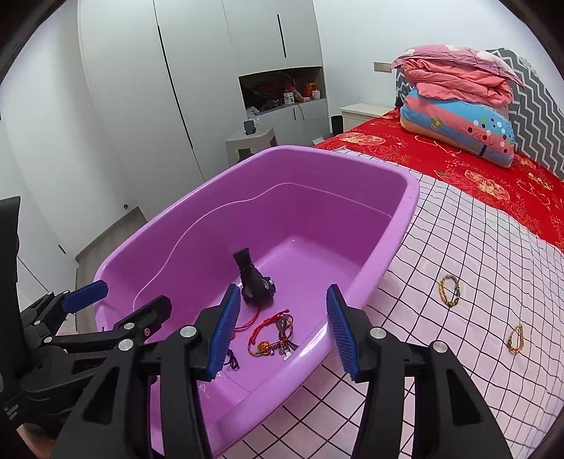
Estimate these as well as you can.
The range from the camera to the surface at (399,185) is 0.8 feet.
Comparing how far the surface at (167,345) and the surface at (329,72) are from the camera, the nearer is the surface at (167,345).
Of the surface at (270,91) and the surface at (246,141), the lower depth value goes to the surface at (246,141).
The surface at (333,98) appears at a camera distance of 6.2 feet.
The distance from the camera to the surface at (198,304) is 1.1 feet.
As the crow flies, the surface at (399,185) to the surface at (329,72) is 7.4 feet.
